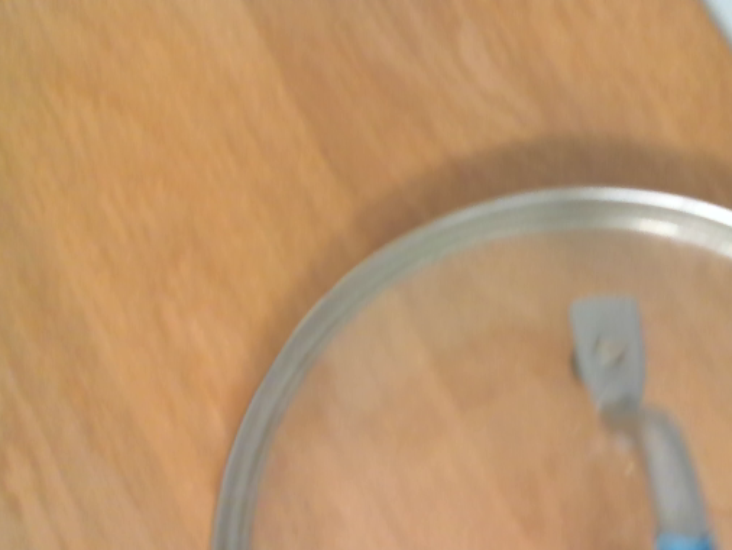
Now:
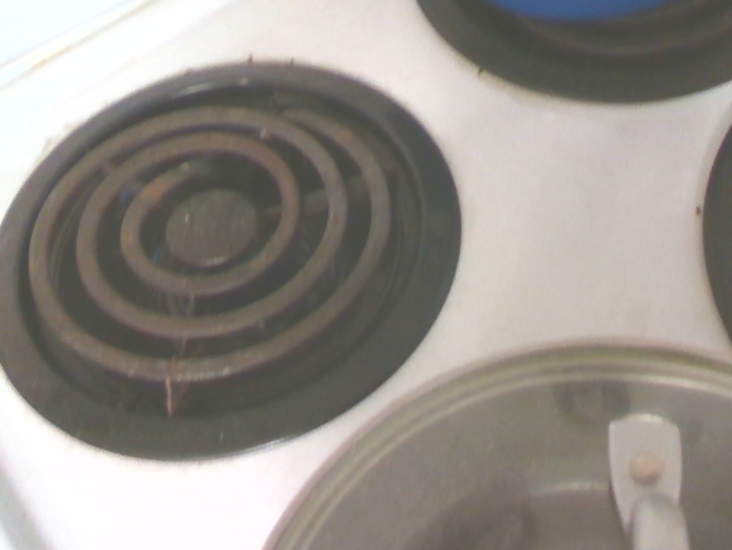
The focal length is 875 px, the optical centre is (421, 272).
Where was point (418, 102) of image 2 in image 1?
out of view
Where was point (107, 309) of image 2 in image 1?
out of view
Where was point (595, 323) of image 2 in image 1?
out of view
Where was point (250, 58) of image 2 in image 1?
out of view
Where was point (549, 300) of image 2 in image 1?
out of view
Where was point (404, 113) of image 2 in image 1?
out of view
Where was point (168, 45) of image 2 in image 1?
out of view
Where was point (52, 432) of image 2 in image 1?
out of view
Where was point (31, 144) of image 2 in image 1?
out of view
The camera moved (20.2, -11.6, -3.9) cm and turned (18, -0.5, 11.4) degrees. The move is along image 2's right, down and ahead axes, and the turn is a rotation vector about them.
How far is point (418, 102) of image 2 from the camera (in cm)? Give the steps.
Match in image 1: out of view, so can't triangulate
Depth by eye ≈ 36.9 cm
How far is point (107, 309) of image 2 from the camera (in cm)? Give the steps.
Match in image 1: out of view, so can't triangulate
Depth by eye ≈ 31.4 cm
